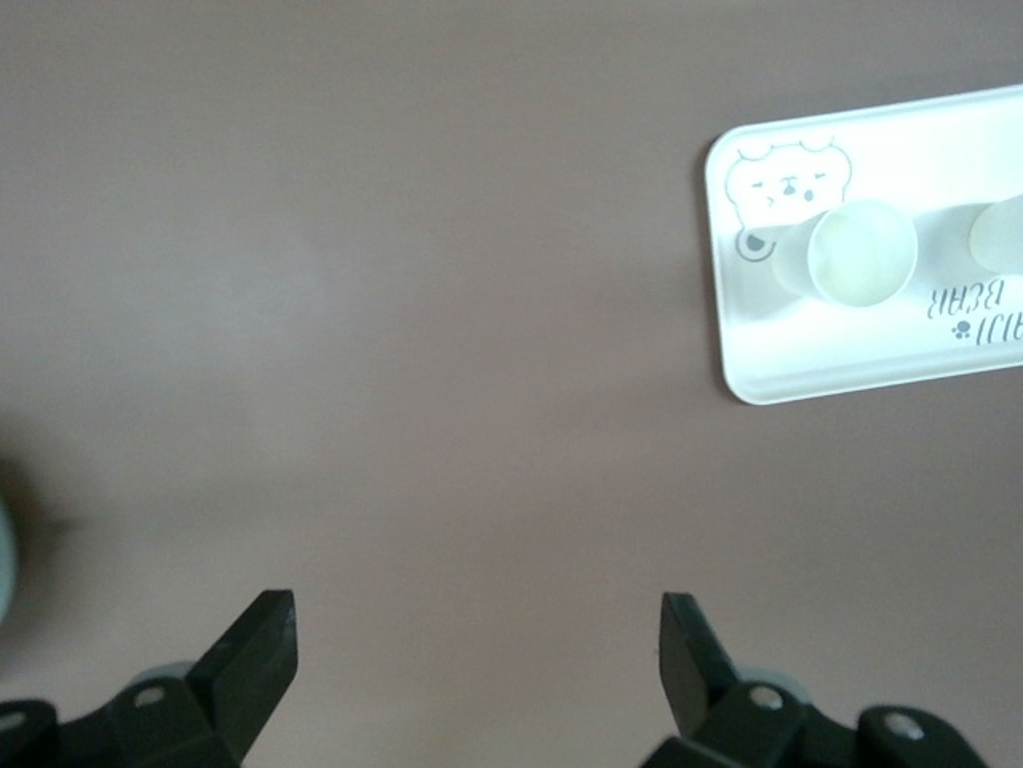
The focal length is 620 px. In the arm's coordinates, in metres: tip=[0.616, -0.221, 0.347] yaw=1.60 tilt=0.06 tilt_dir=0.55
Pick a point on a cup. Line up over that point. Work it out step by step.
Cup: pixel (851, 256)
Where the gripper would land: (492, 407)
Error right in the picture: about 0.274 m
Error up in the picture: about 0.117 m
Picture right, in the arm's axes = (cos(yaw), sin(yaw)) = (cos(1.60), sin(1.60)) = (-0.029, 1.000)
Picture up, in the arm's axes = (-sin(yaw), cos(yaw)) = (-1.000, -0.029)
Move = error right * picture right + error up * picture up = 0.274 * (-0.029, 1.000) + 0.117 * (-1.000, -0.029) = (-0.125, 0.271) m
New position = tip + move = (0.616, -0.221) + (-0.125, 0.271) = (0.491, 0.050) m
Length of the move = sqrt((-0.125)^2 + 0.271^2) = 0.298 m
Lined up before the move (within 0.02 m)? 0.298 >= 0.02, so no
